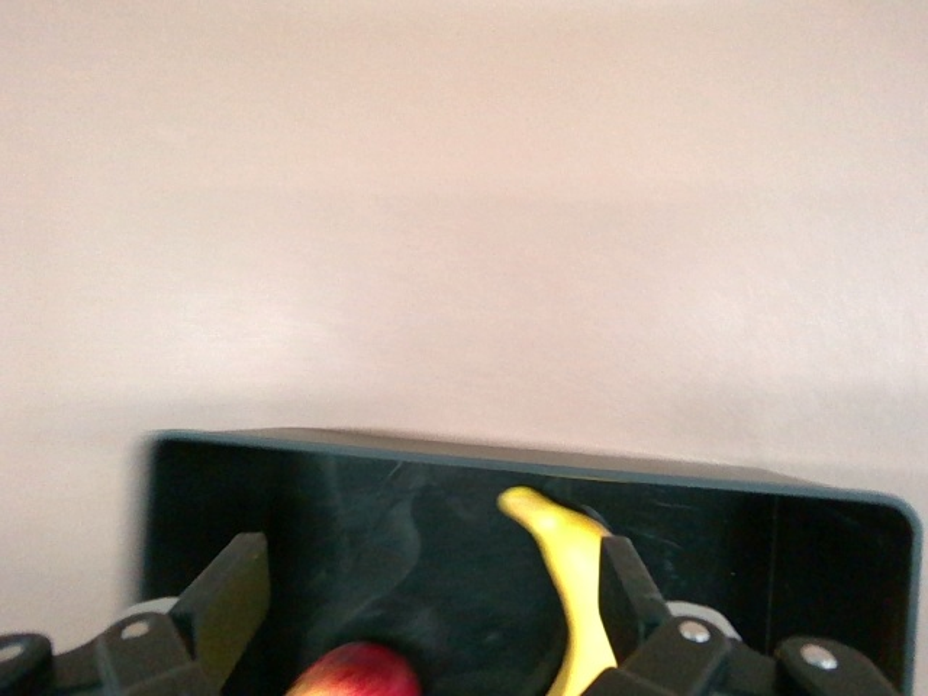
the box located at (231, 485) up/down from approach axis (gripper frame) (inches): down: 0.8
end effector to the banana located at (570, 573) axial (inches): 4.7
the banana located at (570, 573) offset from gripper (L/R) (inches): right: 2.5
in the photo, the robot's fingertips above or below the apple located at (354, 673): above
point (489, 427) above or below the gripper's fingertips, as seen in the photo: above
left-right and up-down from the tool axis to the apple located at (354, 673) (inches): left: 2.0; down: 4.5
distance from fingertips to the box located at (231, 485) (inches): 7.2
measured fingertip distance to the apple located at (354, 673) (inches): 6.8
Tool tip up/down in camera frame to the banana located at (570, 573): down
